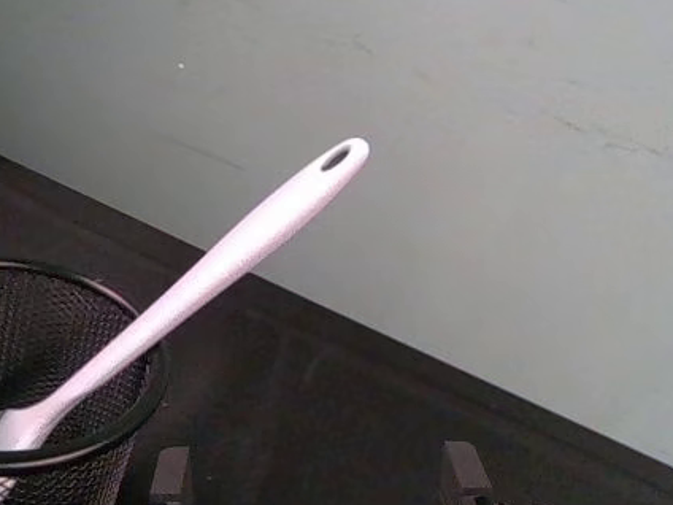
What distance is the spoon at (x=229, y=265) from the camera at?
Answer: 18.1 centimetres.
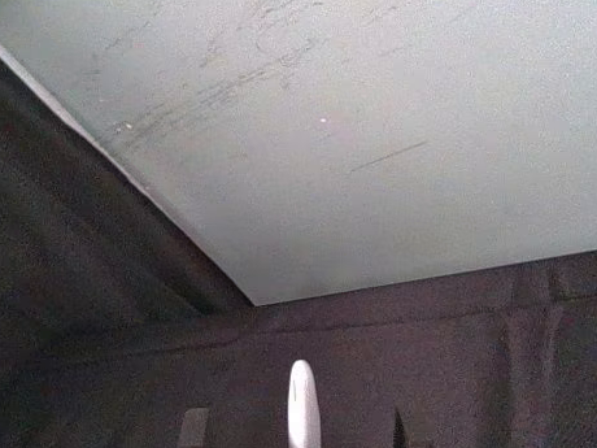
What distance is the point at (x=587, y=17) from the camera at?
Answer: 53.7 centimetres.
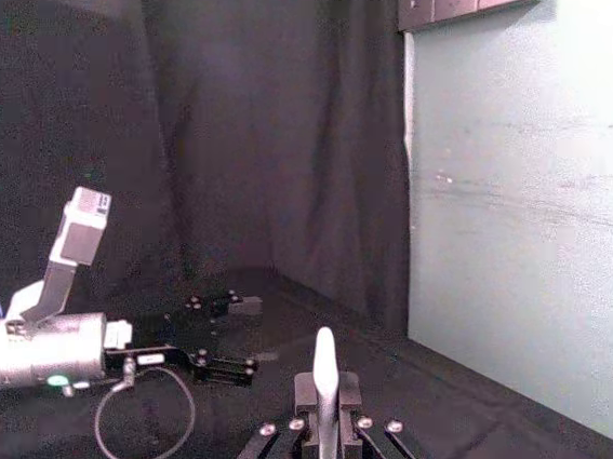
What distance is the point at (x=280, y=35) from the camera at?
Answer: 81.1 centimetres.
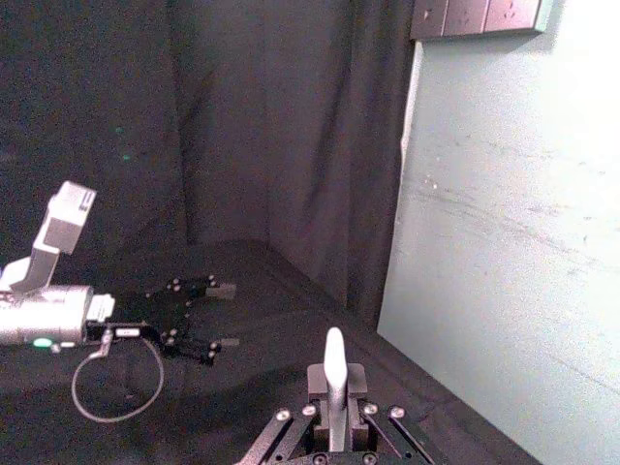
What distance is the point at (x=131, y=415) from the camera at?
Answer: 42.1 centimetres.
